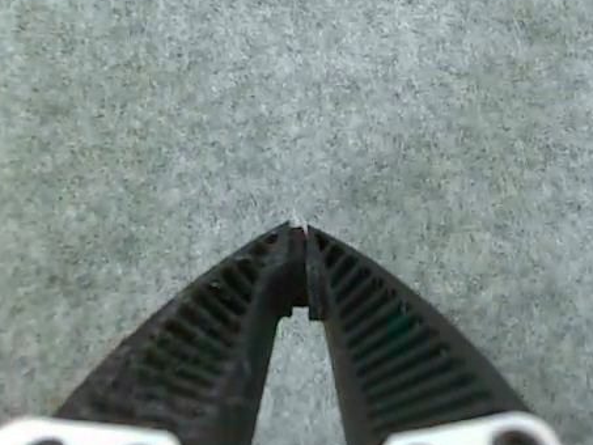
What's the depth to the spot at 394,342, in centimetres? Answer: 9.9 centimetres.
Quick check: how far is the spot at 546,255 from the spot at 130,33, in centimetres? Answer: 14.9 centimetres.
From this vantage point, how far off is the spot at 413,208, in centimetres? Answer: 18.6 centimetres.
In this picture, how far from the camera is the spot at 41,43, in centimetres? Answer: 17.9 centimetres.
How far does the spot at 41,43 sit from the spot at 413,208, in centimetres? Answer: 12.4 centimetres.
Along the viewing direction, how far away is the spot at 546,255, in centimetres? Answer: 18.9 centimetres.
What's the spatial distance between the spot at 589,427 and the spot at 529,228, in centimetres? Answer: 6.3 centimetres.
